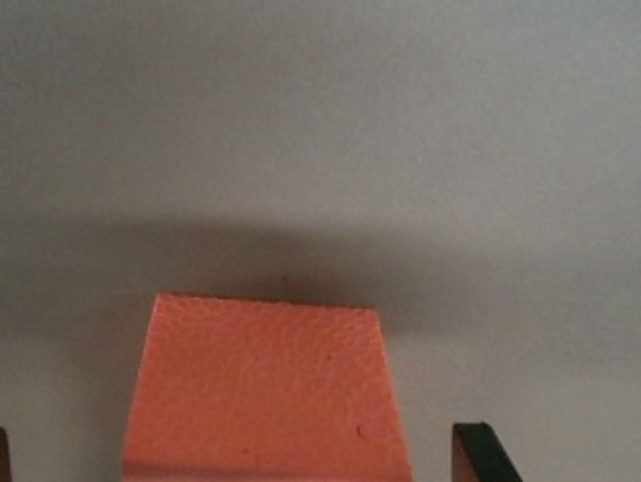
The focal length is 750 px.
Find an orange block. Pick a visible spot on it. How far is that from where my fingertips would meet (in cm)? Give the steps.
Where the fingertips would meet: pixel (233, 442), depth ~ 16.4 cm
Orange block: pixel (267, 471), depth ~ 14.0 cm
Forward = object depth - fingertip depth = 14.0 - 16.4 = -2.4 cm
Right of the fingertips ~ 0.8 cm
Down from the fingertips ~ -0.3 cm
Distance = sqrt(forward**2 + right**2 + down**2) = sqrt((-2.4)**2 + 0.8**2 + (-0.3)**2) = 2.5 cm
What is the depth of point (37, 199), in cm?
18.6
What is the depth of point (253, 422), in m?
0.15
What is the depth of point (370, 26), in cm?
17.0
